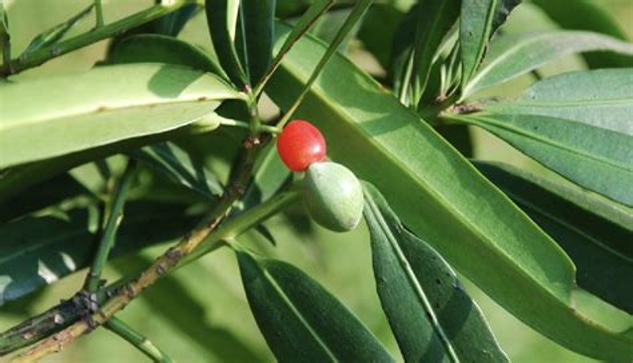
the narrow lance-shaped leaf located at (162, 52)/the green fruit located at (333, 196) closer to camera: The green fruit
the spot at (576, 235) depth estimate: 24 cm
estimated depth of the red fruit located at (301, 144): 21 cm
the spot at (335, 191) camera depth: 20 cm
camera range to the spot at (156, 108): 20 cm
